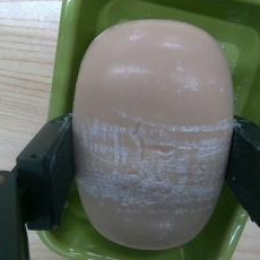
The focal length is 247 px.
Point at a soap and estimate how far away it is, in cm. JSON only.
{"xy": [154, 129], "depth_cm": 7.2}
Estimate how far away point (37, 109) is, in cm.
13.2
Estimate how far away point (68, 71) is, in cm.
9.7
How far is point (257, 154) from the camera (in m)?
0.072
